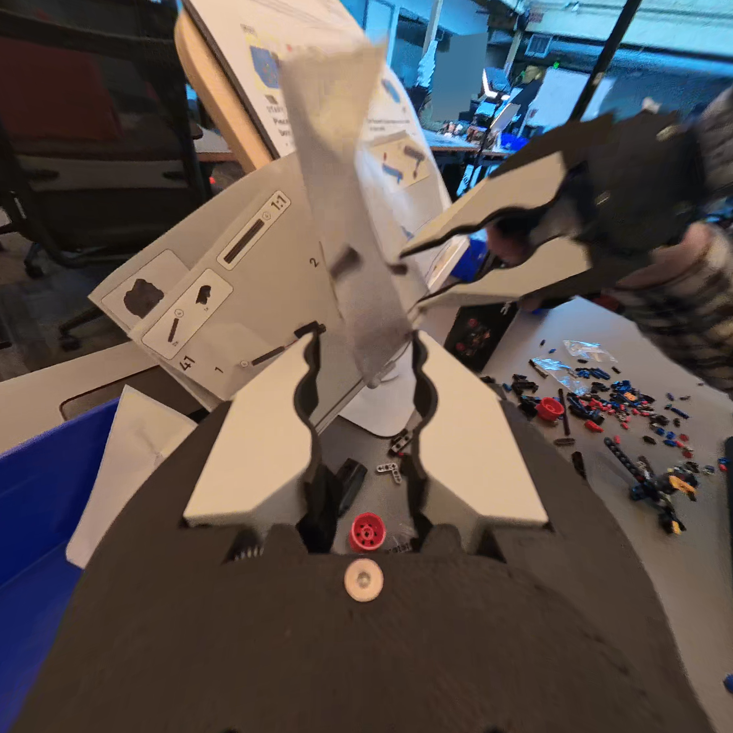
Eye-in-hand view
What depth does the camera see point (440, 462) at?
It's roughly 7 cm from the lens.
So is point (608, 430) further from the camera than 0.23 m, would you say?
Yes.
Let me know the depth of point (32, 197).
Approximately 85 cm.
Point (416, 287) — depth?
I'd estimate 22 cm.
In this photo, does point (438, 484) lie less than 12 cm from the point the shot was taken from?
Yes.
